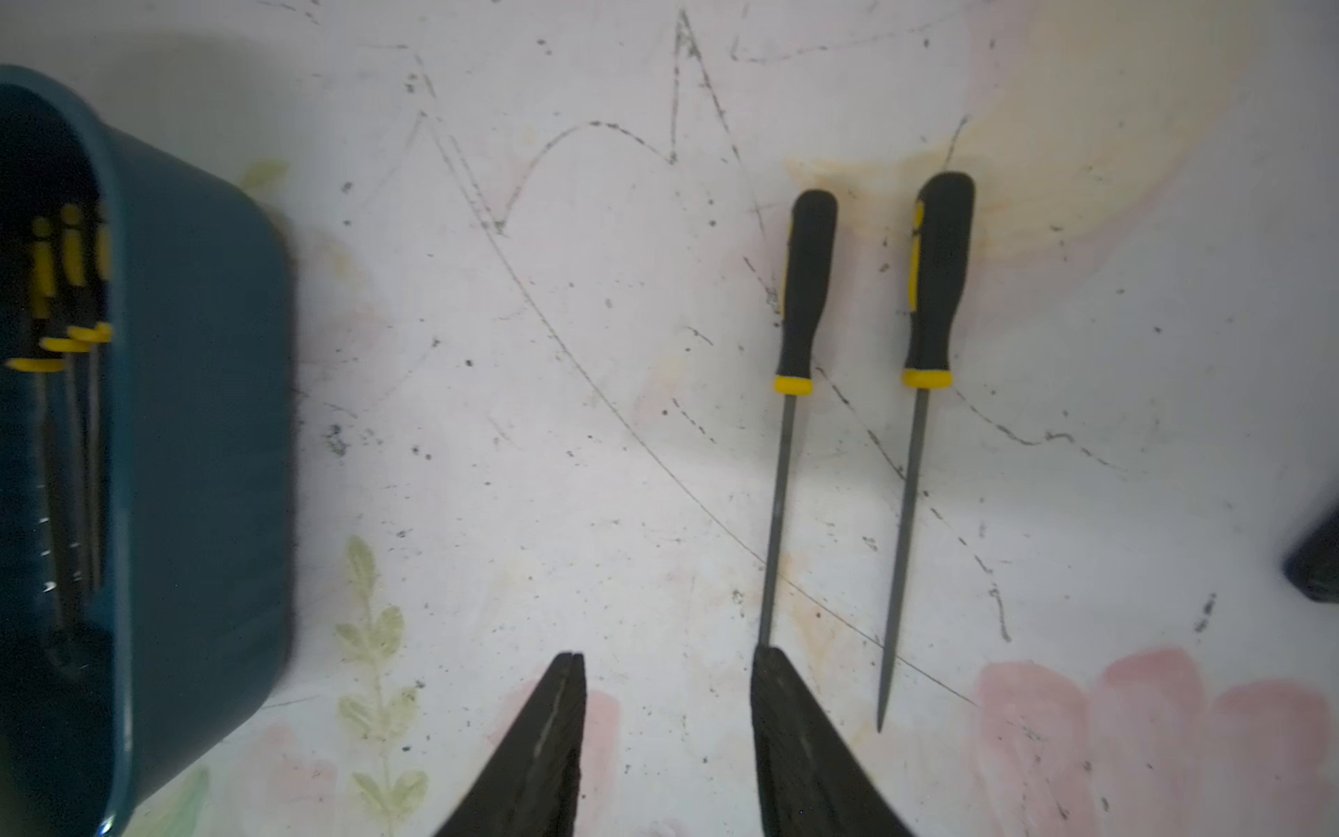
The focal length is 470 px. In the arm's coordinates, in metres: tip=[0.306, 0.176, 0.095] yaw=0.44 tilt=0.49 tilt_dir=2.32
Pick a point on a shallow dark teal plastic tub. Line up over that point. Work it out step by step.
Shallow dark teal plastic tub: pixel (192, 612)
Where the gripper would land: (700, 553)
Offset right in the picture ≈ -0.172 m
Offset up in the picture ≈ -0.015 m
Picture right, in the arm's axes = (cos(yaw), sin(yaw)) = (cos(0.44), sin(0.44)) = (0.905, 0.426)
Picture up, in the arm's axes = (-sin(yaw), cos(yaw)) = (-0.426, 0.905)
Move = offset right · picture right + offset up · picture up = -0.172 · (0.905, 0.426) + (-0.015) · (-0.426, 0.905) = (-0.149, -0.087) m
Goal = tip + move = (0.306, 0.176) + (-0.149, -0.087) = (0.157, 0.089) m
Length of the move = √((-0.149)² + (-0.087)²) = 0.173 m
Lined up to begin with (within 0.02 m)? 0.173 ≥ 0.02, so no
